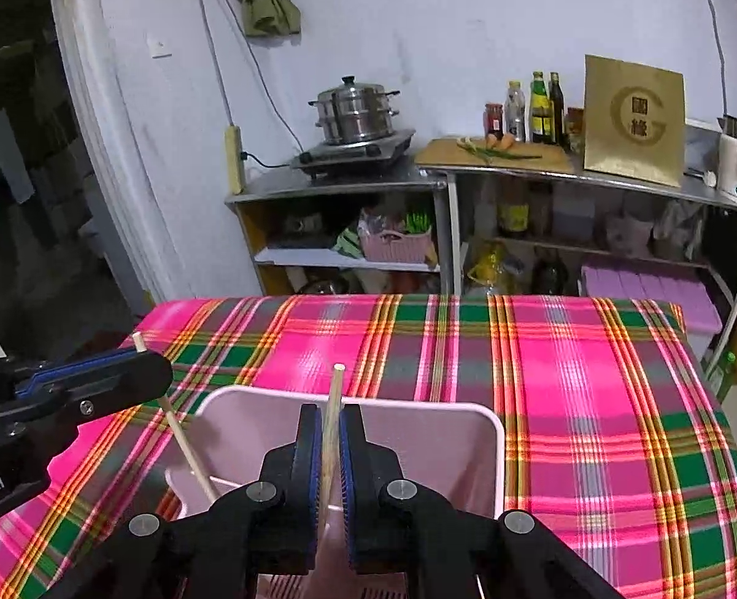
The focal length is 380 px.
**Question:** what's the real distance the pink plastic utensil holder at pixel (x=488, y=445) to the spot at pixel (x=453, y=100)
[feet] Just the number.
**Answer:** 4.5

**Question:** Check which of the spot at pixel (x=29, y=237) and the pink plastic utensil holder at pixel (x=488, y=445) is farther from the camera.
**Answer:** spot at pixel (x=29, y=237)

**Question:** How far is the spot at pixel (x=87, y=228) from me, looking through this camera (feet)? Just the number.
**Answer:** 6.3

**Question:** Depth check: is the spot at pixel (x=346, y=248) in front of the spot at pixel (x=420, y=520) from the camera's point of view? Reply YES or NO.
**Answer:** NO

**Question:** Estimate the camera's range to the spot at pixel (x=221, y=275). [feet] Just the number.
**Answer:** 4.1

**Question:** Checking: how far is the spot at pixel (x=453, y=100) from my camera right now (feet)? Just the number.
**Answer:** 4.0

**Question:** Depth to the spot at pixel (x=291, y=5), please. [feet] Just the number.
**Answer:** 3.7

